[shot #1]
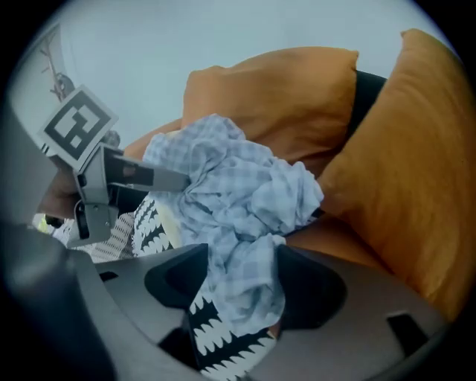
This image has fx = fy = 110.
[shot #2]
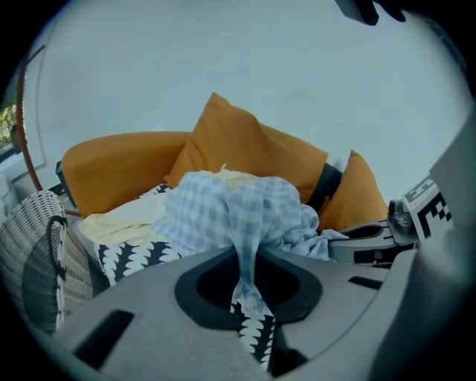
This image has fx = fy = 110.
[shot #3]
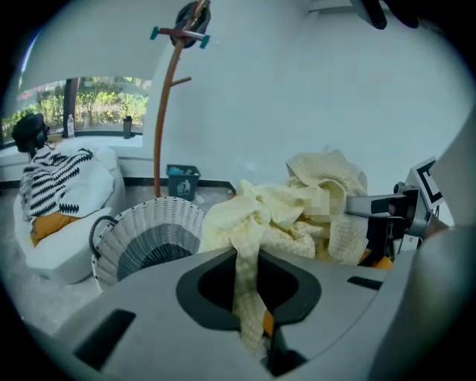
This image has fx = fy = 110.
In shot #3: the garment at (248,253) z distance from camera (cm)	8.7
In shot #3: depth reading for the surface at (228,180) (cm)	134.7
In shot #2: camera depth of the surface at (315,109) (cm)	40.8
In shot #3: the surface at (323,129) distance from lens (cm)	66.2
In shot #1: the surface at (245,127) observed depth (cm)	19.1
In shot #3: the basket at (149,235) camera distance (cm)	37.7
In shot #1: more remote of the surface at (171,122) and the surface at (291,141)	surface at (171,122)
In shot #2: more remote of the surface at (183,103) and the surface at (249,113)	surface at (183,103)
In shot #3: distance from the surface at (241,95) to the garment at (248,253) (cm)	117.5
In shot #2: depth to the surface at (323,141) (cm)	45.2
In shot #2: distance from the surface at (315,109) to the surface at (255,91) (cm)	30.8
